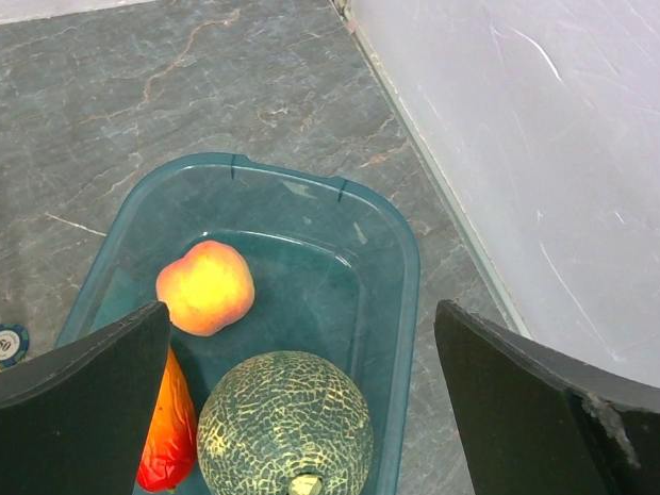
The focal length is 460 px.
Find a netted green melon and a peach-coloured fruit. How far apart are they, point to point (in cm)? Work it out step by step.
Netted green melon: pixel (284, 442), depth ~ 26.9 cm
Peach-coloured fruit: pixel (203, 284), depth ~ 36.2 cm
Gap in the image plane ~ 11.0 cm
Depth gap = 36.2 - 26.9 = 9.3 cm
Distance = sqrt(gap in the image plane**2 + depth gap**2) = sqrt(11.0**2 + 9.3**2) = 14.4 cm
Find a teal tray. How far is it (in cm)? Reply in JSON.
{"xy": [319, 234], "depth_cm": 45.4}
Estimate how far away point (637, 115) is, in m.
0.313
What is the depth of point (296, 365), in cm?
30.5
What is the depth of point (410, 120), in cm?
55.0
